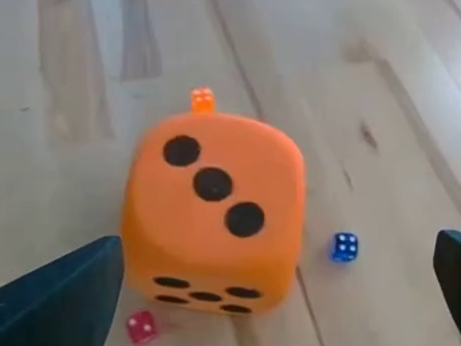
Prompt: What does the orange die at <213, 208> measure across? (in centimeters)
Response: 7.8 centimeters

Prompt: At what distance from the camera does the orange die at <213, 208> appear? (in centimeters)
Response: 18.6 centimeters

